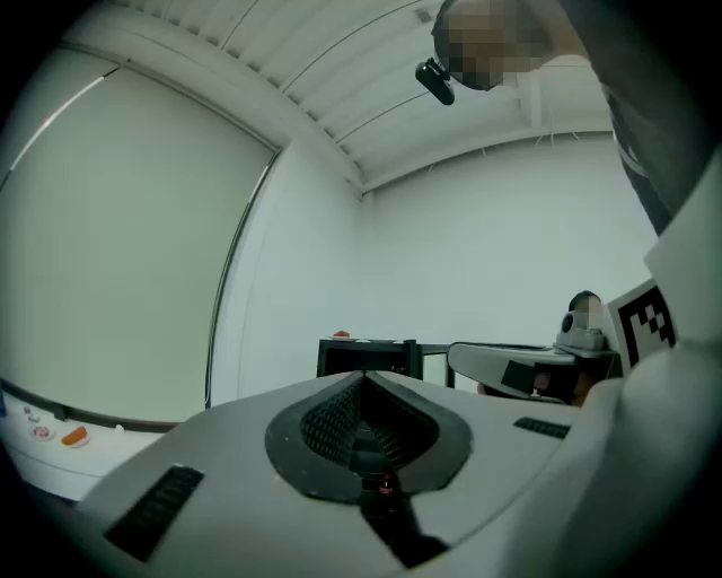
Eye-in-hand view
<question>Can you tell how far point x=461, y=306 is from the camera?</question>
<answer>The distance between the lens and point x=461, y=306 is 110.1 cm.</answer>
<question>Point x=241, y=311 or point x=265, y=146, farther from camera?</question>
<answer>Of the pair point x=241, y=311 and point x=265, y=146, the one farther out is point x=265, y=146.</answer>
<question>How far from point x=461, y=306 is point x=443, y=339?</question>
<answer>As the crow flies, point x=443, y=339 to point x=461, y=306 is 26.4 cm.</answer>
